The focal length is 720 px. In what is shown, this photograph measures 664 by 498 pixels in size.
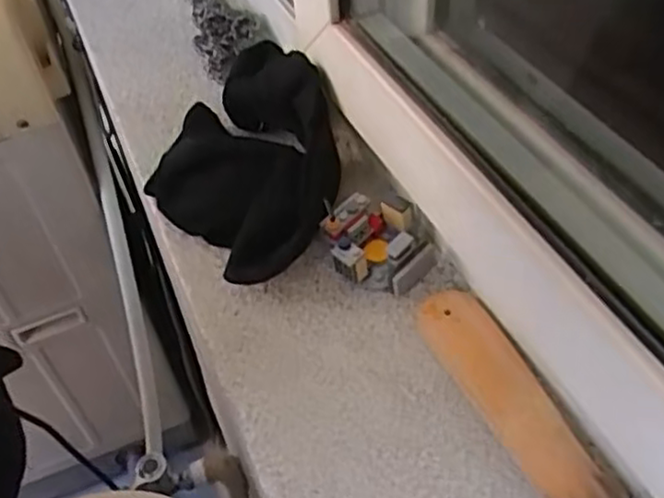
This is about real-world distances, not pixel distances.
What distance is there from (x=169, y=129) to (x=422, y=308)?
0.246 metres

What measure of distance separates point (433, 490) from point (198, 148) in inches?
9.78

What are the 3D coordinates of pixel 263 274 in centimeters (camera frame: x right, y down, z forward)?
(-3.9, 1.3, 40.5)

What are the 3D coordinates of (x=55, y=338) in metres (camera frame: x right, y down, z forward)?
(-0.366, 0.117, 0.961)

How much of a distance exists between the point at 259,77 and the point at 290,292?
0.150 metres

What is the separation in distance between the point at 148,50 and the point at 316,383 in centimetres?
34.3

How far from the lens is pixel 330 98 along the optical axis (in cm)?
44.8

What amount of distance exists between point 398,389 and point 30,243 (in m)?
0.584

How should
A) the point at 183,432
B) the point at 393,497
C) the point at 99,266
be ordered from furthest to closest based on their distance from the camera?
the point at 183,432, the point at 99,266, the point at 393,497

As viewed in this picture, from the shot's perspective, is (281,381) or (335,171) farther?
(335,171)

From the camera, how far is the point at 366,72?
15.15 inches

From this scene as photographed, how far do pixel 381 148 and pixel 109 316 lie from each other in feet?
2.168

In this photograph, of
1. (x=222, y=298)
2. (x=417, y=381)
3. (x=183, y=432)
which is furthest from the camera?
(x=183, y=432)

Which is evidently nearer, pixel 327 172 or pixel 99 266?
pixel 327 172

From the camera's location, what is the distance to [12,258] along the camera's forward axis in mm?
826

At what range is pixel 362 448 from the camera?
35.9cm

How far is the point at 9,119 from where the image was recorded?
0.697 metres

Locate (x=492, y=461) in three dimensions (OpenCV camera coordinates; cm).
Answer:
(7.5, 9.9, 34.9)

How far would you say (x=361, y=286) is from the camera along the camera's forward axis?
418 mm

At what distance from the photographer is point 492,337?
1.242ft

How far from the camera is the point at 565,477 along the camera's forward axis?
31.8 cm

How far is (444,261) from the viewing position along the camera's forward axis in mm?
415
